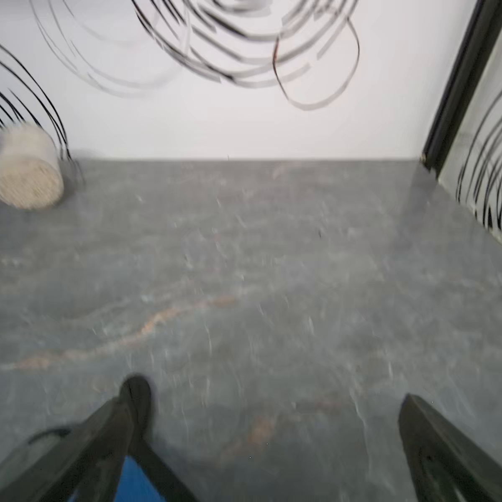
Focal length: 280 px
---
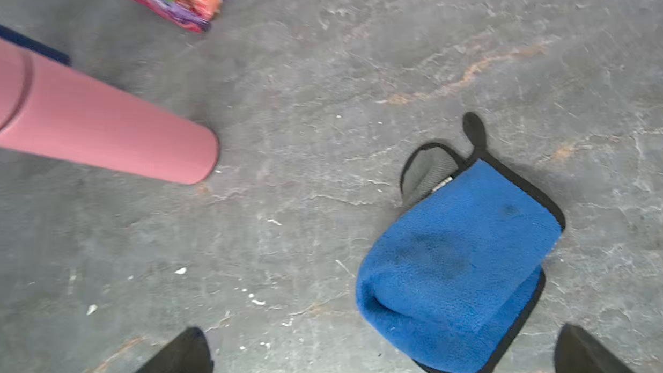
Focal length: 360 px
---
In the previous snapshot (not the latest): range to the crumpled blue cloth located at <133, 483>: 14 cm
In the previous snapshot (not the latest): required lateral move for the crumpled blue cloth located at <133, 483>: Left
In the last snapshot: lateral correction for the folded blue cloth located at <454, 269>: Right 6 cm
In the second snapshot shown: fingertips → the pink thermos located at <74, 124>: 29 cm
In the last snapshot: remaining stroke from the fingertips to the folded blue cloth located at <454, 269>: 16 cm
